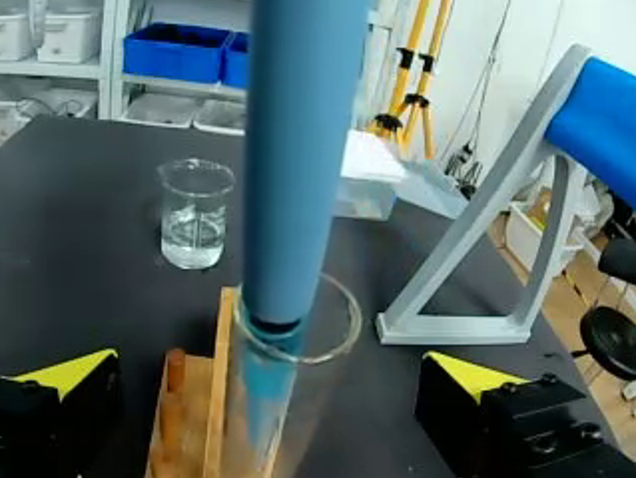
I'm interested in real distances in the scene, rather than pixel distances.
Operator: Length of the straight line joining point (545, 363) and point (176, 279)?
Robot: 14.3 inches.
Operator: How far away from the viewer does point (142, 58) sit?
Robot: 58.2 inches.
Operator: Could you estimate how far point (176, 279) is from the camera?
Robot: 14.0 inches.
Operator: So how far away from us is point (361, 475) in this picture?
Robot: 9.6 inches.
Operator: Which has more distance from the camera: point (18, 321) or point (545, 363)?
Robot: Point (545, 363).
